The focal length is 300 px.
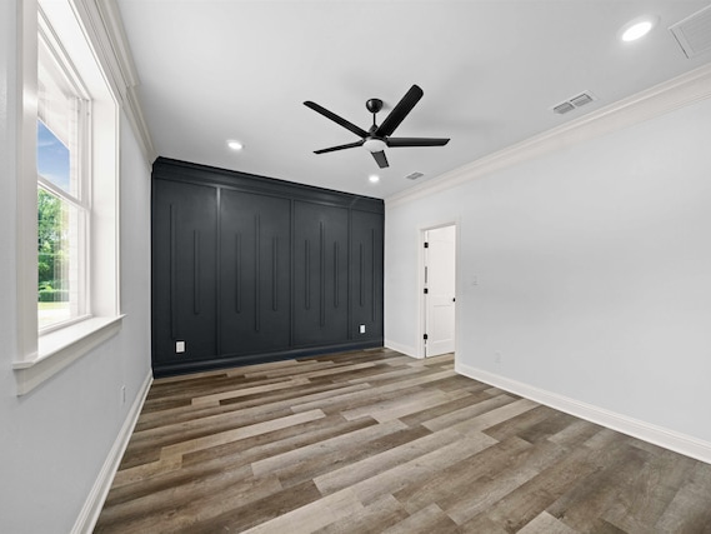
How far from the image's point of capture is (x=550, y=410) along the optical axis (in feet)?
8.85

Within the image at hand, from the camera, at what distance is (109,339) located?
76.0 inches

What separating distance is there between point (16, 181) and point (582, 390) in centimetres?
374

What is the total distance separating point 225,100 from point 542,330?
3593 mm

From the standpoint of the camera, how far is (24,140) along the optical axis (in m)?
1.01

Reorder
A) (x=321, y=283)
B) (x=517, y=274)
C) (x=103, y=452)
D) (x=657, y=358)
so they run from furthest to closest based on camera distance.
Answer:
1. (x=321, y=283)
2. (x=517, y=274)
3. (x=657, y=358)
4. (x=103, y=452)

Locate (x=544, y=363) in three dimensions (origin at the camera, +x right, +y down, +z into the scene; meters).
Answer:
(1.91, 0.97, 2.86)

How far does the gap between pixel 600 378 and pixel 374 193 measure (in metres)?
3.83

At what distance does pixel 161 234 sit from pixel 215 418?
2.35 m

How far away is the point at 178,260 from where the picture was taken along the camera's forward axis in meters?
3.89

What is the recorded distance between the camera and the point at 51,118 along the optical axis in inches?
63.9

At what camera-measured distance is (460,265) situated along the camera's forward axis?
3.80 metres

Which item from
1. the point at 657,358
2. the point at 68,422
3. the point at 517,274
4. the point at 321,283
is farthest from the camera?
the point at 321,283

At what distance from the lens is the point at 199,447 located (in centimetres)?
224

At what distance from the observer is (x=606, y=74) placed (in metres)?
2.00

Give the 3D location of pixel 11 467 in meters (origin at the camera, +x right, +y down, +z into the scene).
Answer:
(-1.01, 0.59, 0.95)

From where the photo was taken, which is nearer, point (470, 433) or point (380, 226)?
point (470, 433)

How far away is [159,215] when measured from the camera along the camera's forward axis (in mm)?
3804

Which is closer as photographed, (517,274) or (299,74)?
(299,74)

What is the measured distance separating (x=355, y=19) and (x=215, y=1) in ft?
2.42

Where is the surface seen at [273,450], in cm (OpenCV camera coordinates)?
(-58, 132, 218)

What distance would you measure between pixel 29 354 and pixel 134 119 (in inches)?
88.7

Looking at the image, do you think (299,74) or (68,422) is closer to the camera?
(68,422)
